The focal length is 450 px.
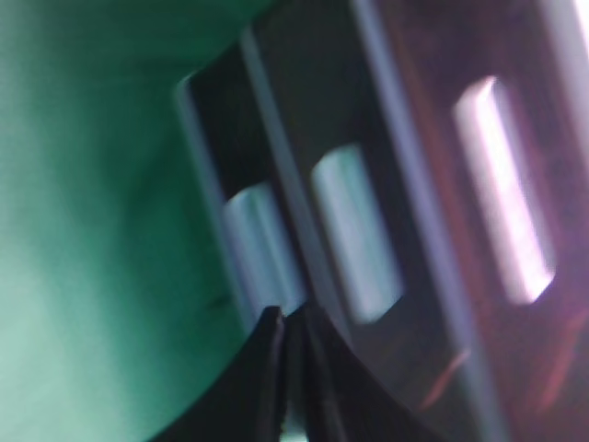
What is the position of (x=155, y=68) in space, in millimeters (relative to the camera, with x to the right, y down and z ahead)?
(-129, -124, 415)

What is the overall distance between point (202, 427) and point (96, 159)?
0.324 m

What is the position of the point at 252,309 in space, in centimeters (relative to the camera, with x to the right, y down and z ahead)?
(-3.4, 8.2, 34.9)

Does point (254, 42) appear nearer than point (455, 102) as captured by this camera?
No

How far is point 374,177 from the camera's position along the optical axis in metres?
0.265

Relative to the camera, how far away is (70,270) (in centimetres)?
31.4

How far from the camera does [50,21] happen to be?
0.351 metres

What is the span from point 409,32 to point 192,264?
25.6cm

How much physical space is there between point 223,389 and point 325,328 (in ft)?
0.101

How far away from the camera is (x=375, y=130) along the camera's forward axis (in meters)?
0.259

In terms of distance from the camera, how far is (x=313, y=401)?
9.3 cm

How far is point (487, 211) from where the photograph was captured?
237 millimetres

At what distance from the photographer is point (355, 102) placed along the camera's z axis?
263mm

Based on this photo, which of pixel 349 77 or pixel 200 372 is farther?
pixel 200 372

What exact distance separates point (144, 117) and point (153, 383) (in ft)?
0.713

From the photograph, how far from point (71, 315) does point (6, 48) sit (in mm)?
193

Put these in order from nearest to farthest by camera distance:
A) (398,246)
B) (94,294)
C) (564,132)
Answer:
(564,132) < (398,246) < (94,294)

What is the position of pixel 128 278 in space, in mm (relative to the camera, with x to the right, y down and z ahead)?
(-127, 56, 344)

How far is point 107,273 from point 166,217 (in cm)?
7.0

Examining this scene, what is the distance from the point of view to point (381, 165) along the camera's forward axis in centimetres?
26.0

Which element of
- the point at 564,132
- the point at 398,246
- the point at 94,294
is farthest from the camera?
the point at 94,294

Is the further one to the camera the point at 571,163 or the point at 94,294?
the point at 94,294

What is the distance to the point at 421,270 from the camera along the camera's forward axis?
25.7 centimetres
